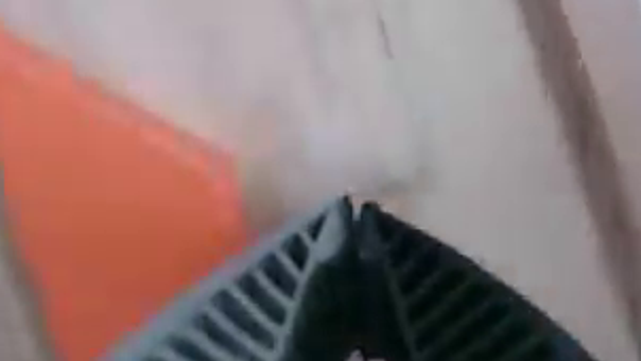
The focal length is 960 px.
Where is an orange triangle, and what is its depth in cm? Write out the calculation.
Pixel: (83, 166)
Endpoints: (3, 202), (189, 131)
Span in pixels = √((189 - 3)² + (202 - 131)²) = 199 px
True span ≈ 2.4 cm
Distance = focal length × true span / span in pixels = 960 × 2.4 / 199 = 11.6 cm
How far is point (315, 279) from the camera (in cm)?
11.0
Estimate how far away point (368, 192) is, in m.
0.13
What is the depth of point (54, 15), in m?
0.12
